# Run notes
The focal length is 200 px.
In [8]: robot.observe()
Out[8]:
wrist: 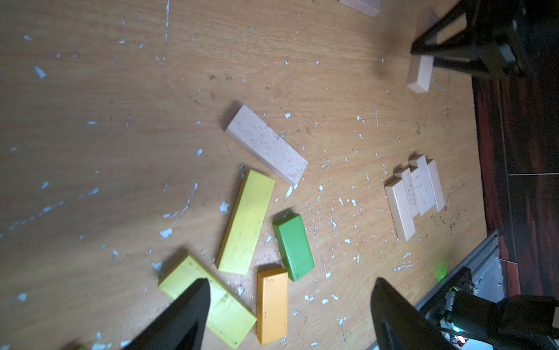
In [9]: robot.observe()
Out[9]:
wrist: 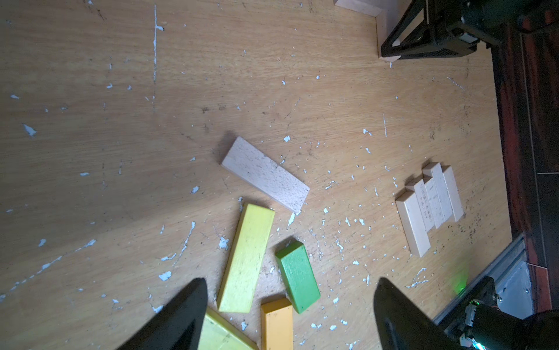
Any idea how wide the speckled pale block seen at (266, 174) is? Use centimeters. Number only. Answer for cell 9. 3.0
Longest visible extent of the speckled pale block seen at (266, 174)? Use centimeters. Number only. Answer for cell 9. 8.9
